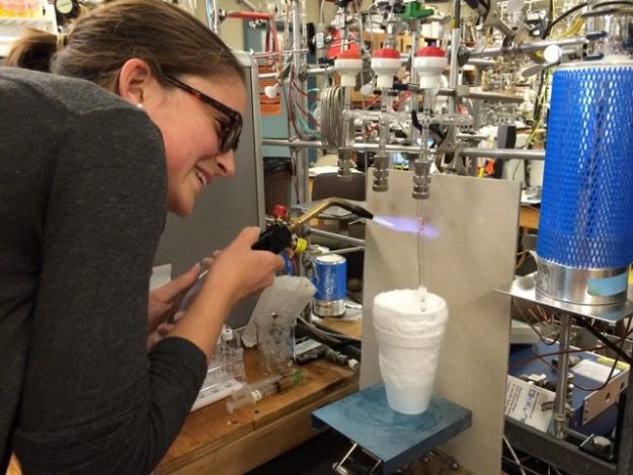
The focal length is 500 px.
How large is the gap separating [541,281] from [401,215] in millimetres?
358

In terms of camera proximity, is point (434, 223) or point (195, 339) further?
point (434, 223)

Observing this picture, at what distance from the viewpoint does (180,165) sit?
68cm

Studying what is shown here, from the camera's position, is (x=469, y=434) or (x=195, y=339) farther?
(x=469, y=434)

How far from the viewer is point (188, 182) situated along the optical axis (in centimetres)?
72

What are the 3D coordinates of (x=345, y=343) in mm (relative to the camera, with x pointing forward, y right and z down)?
(1464, 85, 309)

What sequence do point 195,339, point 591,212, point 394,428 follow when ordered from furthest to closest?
1. point 394,428
2. point 591,212
3. point 195,339

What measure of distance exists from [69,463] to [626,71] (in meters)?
0.83

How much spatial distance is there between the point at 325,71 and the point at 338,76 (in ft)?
0.66

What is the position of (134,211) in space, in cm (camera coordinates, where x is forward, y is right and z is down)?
(50, -18, -3)

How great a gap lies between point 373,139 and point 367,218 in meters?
0.44

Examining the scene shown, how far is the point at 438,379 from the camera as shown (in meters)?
1.08

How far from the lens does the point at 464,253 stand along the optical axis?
1.00 m

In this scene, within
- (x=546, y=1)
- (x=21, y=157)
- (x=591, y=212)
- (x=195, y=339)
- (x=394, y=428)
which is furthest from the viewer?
(x=546, y=1)

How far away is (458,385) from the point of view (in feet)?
3.43

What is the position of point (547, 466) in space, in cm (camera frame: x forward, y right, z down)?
(123, 56, 56)

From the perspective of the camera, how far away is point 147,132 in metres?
0.51

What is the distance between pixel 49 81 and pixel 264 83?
164 cm

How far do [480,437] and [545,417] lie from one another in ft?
0.58

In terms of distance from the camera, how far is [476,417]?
3.34ft

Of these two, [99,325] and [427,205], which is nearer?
[99,325]

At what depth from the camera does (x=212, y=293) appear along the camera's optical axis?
69 cm

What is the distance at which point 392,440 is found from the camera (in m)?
0.88
